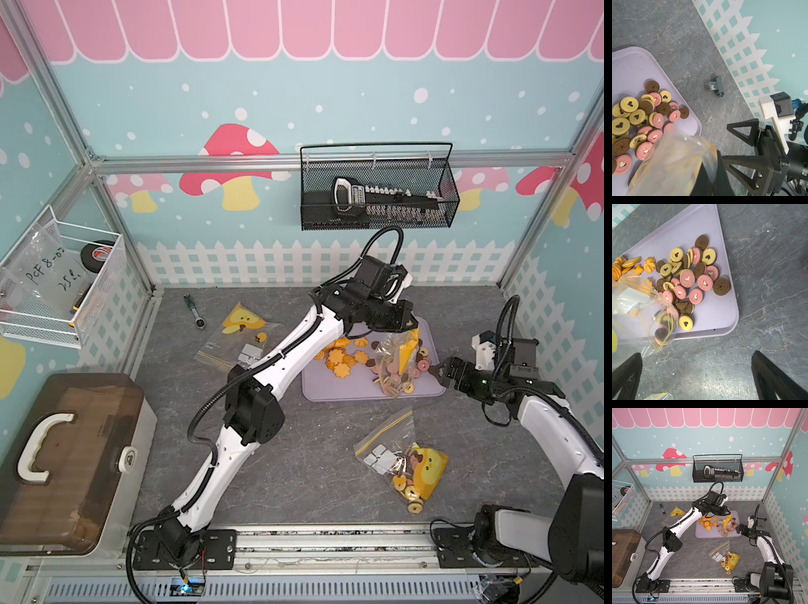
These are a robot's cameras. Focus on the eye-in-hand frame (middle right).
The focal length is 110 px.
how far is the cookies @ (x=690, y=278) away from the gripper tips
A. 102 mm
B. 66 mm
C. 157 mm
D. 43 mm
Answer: C
